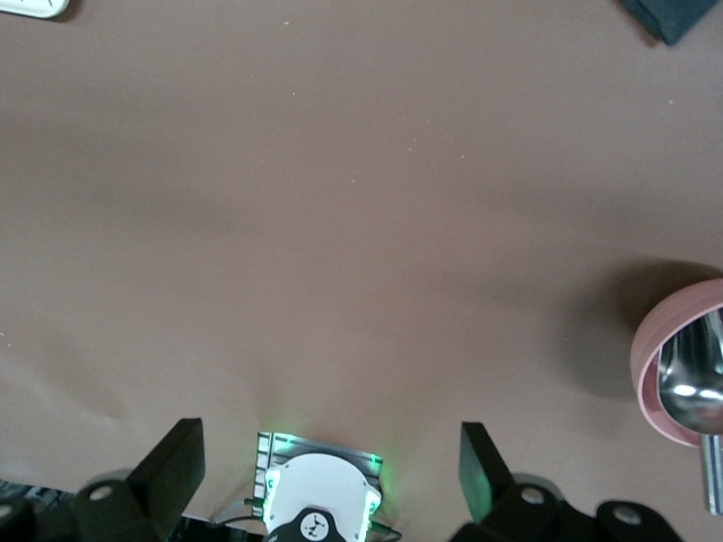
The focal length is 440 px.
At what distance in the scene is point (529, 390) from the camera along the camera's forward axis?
0.567 m

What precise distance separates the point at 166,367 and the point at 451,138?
496 millimetres

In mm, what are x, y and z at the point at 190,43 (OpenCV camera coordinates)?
(-172, -226, 427)

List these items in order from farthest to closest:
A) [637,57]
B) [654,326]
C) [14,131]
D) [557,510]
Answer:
1. [14,131]
2. [654,326]
3. [637,57]
4. [557,510]

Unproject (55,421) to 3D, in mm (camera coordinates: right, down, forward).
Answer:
(-504, 243, 707)

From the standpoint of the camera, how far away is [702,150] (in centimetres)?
41.7

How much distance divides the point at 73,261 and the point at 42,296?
8.7 centimetres

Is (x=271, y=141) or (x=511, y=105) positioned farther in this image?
(x=271, y=141)

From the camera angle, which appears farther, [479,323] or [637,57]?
[479,323]

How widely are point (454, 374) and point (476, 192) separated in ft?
0.799

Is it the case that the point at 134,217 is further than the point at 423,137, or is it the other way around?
the point at 134,217

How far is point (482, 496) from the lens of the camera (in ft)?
0.392

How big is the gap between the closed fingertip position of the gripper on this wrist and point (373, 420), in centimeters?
48.5

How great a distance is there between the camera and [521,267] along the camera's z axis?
0.493 metres

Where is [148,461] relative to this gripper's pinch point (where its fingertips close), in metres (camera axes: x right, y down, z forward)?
(-0.049, -0.007, -0.043)

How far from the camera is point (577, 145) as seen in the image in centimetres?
42.8

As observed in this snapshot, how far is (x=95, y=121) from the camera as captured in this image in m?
0.472

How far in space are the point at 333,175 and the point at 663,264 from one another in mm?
371

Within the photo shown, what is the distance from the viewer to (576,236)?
47.0 centimetres

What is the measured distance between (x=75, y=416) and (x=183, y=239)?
403 millimetres

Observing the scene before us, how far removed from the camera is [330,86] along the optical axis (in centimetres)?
43.1

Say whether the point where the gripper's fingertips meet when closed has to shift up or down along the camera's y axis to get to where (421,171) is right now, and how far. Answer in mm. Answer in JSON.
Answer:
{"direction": "up", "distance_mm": 166}

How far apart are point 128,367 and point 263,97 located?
44.2 centimetres

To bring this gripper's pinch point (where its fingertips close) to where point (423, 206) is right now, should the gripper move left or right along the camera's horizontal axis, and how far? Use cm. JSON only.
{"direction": "right", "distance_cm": 7.4}

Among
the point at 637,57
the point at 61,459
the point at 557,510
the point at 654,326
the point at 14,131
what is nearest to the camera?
the point at 557,510

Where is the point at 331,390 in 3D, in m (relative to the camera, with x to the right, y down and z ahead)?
(-0.046, 0.163, 0.607)

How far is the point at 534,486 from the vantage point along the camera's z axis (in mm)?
106
